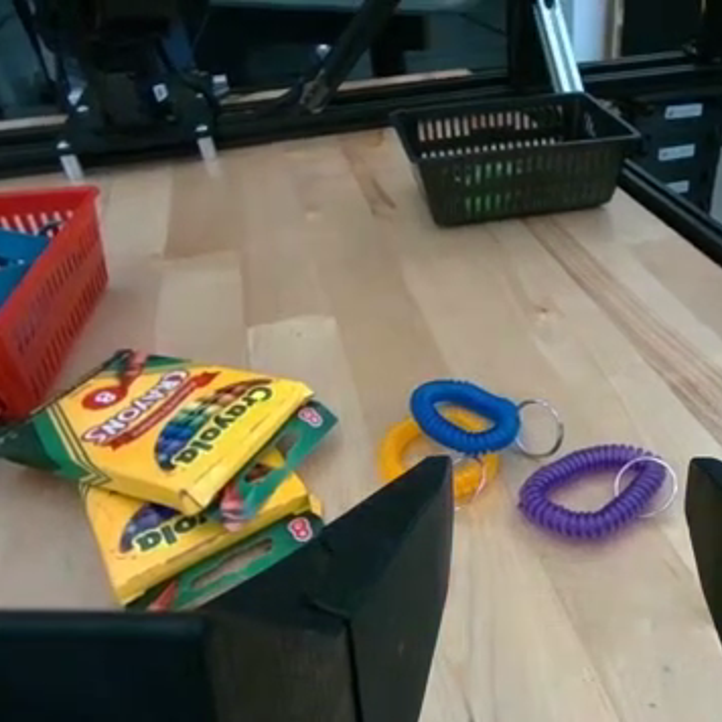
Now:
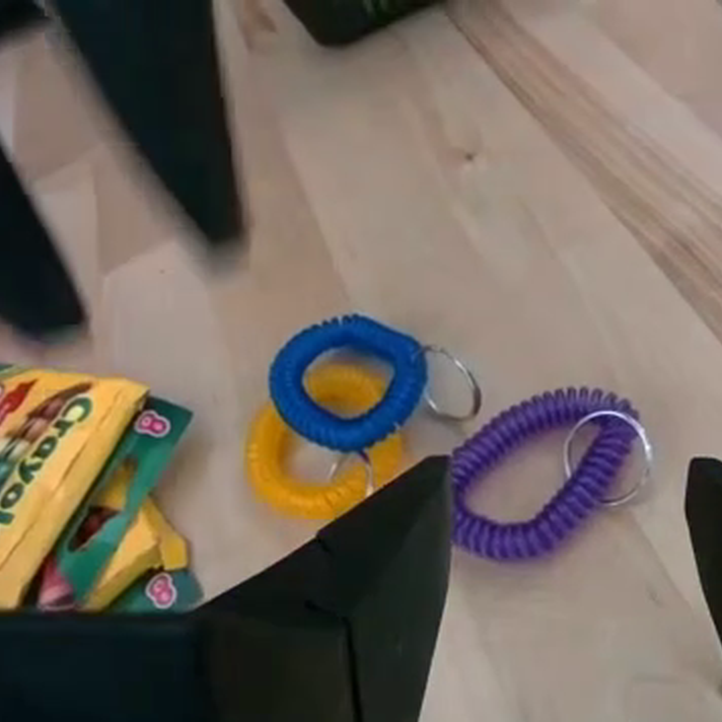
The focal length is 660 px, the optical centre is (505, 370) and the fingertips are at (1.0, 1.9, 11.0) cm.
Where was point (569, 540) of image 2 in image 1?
[615, 532]
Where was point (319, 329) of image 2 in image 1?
[441, 383]
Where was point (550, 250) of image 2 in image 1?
[601, 373]
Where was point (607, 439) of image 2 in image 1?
[647, 474]
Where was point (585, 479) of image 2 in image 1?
[629, 497]
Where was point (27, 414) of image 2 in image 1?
[215, 390]
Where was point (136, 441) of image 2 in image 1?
[297, 425]
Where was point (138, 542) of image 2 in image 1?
[293, 490]
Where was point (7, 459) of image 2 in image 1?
[201, 413]
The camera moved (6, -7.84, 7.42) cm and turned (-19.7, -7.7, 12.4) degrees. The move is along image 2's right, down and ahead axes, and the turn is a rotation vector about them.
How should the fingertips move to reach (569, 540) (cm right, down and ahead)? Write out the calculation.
Same point in image 1: (615, 532)
Lens distortion: small
Corrected for the turn = (615, 532) rotated by (19.7, 7.7, -12.4) degrees = (714, 267)
Disparity in y = 267 - 540 = -273 px
Pixels from centre = 267 - 370 = -103 px
Depth = (focal length × move down - pixels from centre × move ahead) / disparity = (660 × (-7.84) - (-103) × 7.42) / (-273) = (-5174.4 - (-764.26)) / (-273) = -4410.14 / (-273) = 16.2 cm
Right of the camera = (x - centre x) × depth / focal length = (569 - 505) × 16.2 / 660 = 1.6 cm
Down from the camera = (y - centre y) × depth / focal length = (540 - 370) × 16.2 / 660 = 4.2 cm
From the fingertips = (right, down, depth) - fingertips = (1.6, 4.2, 16.2) - (1.0, 1.9, 11.0) = (0.6, 2.3, 5.2) cm
If I closed now, would that point be between the fingertips? no
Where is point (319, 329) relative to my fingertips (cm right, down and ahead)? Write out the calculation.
Same point in image 1: (441, 383)
Lens distortion: small
Corrected for the turn = (441, 383) rotated by (19.7, 7.7, -12.4) degrees = (508, 155)
Disparity in x = 508 - 319 = 189 px
Pixels from centre = 508 - 505 = 3 px
Depth = (focal length × move right - pixels from centre × move ahead) / disparity = (660 × 6 - 3 × 7.42) / 189 = (3960 - 22.26) / 189 = 3937.74 / 189 = 20.8 cm
Right of the camera = (x - centre x) × depth / focal length = (319 - 505) × 20.8 / 660 = -5.9 cm
Down from the camera = (y - centre y) × depth / focal length = (329 - 370) × 20.8 / 660 = -1.3 cm
From the fingertips = (right, down, depth) - fingertips = (-5.9, -1.3, 20.8) - (1.0, 1.9, 11.0) = (-6.9, -3.2, 9.8) cm
If I closed now, would that point be between the fingertips? no
